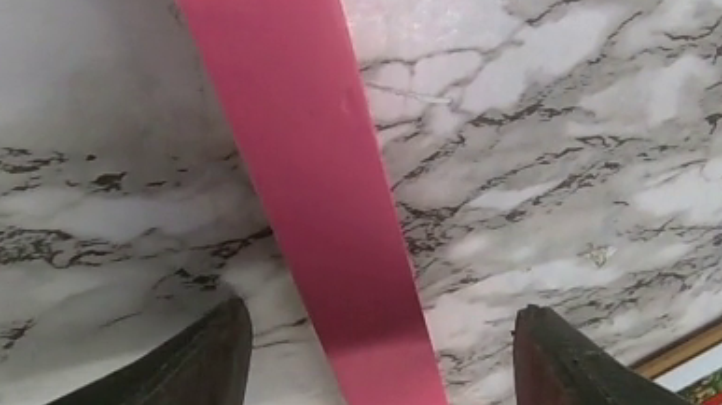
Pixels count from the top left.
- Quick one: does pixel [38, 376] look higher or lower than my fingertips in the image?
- Lower
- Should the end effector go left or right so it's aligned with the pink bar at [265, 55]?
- Left
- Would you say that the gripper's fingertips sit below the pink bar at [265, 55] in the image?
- Yes
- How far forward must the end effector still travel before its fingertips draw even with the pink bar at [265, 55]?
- 6 millimetres
